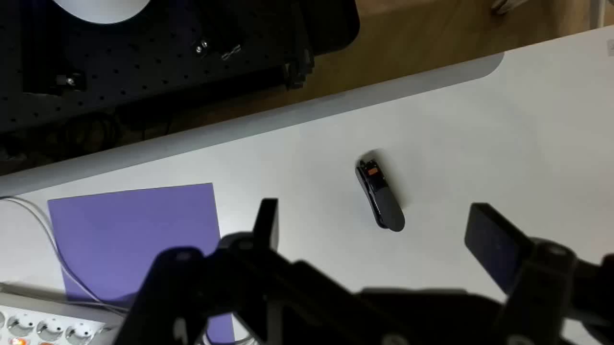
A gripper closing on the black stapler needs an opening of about 42 mm.
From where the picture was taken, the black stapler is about 587 mm away.
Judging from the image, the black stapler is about 143 mm long.
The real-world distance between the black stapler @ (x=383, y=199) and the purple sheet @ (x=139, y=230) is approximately 412 mm.
